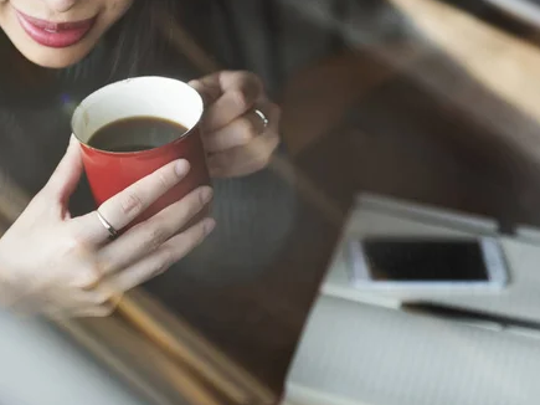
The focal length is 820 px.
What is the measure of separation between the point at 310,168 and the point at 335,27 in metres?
0.43

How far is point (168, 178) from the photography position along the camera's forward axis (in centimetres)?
45

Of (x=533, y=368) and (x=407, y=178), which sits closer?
(x=533, y=368)

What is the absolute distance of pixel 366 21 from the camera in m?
1.16

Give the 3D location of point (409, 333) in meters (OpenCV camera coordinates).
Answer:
(0.11, 0.11, 0.66)

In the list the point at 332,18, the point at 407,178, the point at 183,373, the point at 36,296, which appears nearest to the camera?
the point at 36,296

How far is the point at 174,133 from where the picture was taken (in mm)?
476

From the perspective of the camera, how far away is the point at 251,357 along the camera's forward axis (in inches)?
25.9

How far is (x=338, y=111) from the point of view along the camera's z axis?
912 mm

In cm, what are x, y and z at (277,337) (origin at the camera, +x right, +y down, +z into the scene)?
(1, 11, 68)

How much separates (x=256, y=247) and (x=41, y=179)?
0.26m

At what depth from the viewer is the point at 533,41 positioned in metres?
0.99

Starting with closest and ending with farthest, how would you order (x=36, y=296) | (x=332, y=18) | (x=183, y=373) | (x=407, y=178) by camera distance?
(x=36, y=296) → (x=183, y=373) → (x=407, y=178) → (x=332, y=18)

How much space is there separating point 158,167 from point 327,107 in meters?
0.49

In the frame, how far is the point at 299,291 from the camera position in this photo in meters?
0.71

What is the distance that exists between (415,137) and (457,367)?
0.33 meters

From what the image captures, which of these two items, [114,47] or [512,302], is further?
[512,302]

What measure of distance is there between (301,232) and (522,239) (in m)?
0.20

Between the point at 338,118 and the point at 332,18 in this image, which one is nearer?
the point at 338,118

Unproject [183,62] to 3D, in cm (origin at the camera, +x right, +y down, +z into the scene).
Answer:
(-6, -10, 58)

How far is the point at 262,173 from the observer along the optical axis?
26.3 inches

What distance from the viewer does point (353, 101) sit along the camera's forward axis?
93cm

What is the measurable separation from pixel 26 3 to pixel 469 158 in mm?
553
